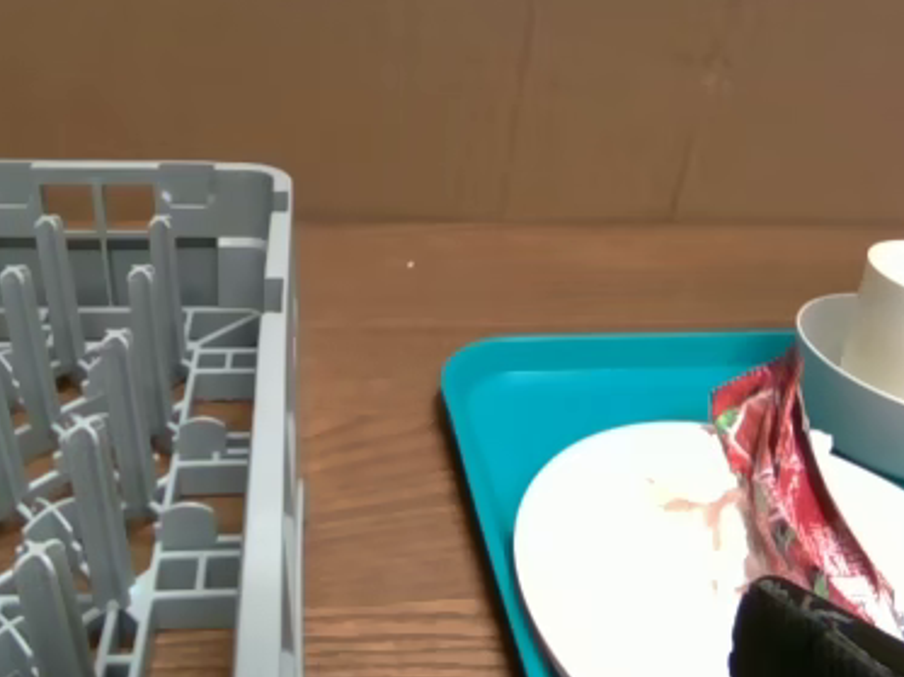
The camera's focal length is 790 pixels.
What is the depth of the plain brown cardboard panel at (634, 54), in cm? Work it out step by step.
Actual size ≈ 13.8 cm
Endpoints: (531, 39), (708, 66)
Size in pixels = √((708 − 531)² + (66 − 39)²) = 179 px
Distance = focal length × actual size / size in pixels = 790 × 13.8 / 179 = 60.9 cm
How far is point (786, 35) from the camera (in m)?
0.57
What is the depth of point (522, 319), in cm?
49.0
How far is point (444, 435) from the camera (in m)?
0.39
